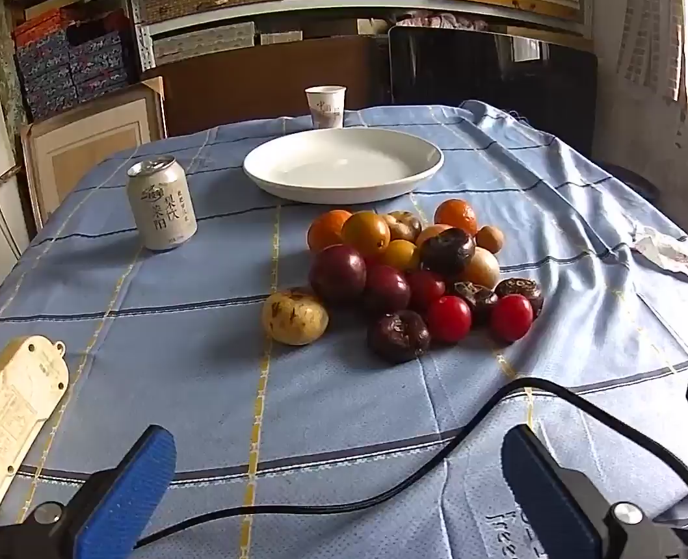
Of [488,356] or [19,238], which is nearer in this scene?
[488,356]

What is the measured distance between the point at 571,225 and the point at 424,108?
514mm

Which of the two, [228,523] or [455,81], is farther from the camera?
[455,81]

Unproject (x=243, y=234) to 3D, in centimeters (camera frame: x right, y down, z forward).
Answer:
(-10.6, -4.9, 41.5)

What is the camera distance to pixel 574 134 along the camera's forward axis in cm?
150.9

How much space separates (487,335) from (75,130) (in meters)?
1.628

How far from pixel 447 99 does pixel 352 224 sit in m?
1.341

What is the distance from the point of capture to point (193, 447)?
205 mm

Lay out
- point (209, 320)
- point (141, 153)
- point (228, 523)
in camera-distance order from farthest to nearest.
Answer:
point (141, 153) > point (209, 320) > point (228, 523)

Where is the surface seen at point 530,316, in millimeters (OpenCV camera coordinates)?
(132, 24, 261)

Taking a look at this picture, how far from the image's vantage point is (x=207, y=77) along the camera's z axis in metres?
1.312

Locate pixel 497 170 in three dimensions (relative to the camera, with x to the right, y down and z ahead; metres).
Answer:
(0.226, -0.165, 0.548)

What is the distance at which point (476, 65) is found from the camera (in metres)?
1.341

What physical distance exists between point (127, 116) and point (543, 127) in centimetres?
167.5

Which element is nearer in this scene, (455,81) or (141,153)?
(141,153)

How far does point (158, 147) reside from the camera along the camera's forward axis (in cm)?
73.1

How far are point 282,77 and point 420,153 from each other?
106.2 centimetres

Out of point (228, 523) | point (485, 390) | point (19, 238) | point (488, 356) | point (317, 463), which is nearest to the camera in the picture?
point (228, 523)

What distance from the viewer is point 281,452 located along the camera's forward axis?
198 millimetres

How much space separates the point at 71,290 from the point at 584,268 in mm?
518

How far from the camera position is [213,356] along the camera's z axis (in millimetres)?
272

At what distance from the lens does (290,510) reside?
0.547 feet

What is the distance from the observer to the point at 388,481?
0.176 metres
